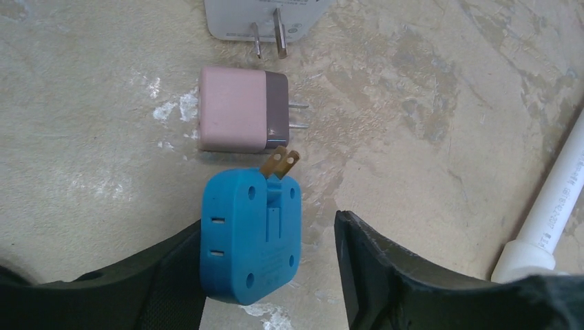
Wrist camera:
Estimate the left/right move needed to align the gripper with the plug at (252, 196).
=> 9 mm to the left
